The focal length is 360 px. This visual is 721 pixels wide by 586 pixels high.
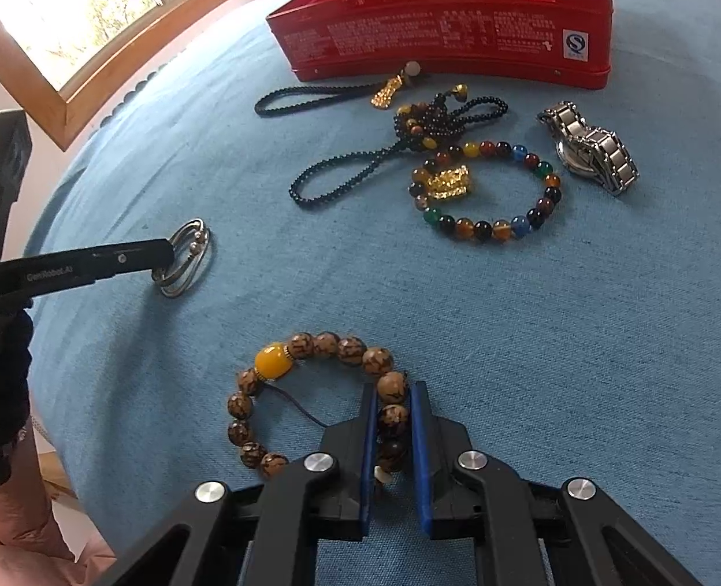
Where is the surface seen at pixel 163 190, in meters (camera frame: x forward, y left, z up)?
(0.263, 0.171, 0.088)

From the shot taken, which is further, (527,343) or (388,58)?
(388,58)

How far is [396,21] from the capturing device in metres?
0.179

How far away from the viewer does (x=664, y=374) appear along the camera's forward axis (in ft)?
0.295

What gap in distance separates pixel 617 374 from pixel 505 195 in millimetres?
91

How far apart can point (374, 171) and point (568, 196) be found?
0.098 metres

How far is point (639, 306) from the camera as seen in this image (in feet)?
0.340

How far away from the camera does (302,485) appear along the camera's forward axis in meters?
0.068

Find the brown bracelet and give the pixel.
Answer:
(324, 389)

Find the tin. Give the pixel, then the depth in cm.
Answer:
(452,25), 16.7 cm

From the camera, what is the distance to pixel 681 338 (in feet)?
0.300

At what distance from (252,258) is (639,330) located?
18.1 cm

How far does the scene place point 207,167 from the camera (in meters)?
0.248

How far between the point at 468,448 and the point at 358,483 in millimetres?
29

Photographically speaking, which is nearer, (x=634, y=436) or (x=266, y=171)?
(x=634, y=436)

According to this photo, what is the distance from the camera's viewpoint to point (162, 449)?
15.1 centimetres

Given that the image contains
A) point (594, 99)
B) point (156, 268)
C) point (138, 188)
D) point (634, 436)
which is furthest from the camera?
point (138, 188)

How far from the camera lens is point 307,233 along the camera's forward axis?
175 millimetres

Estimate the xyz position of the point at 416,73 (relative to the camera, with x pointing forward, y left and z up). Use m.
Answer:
(0.197, -0.033, 0.143)
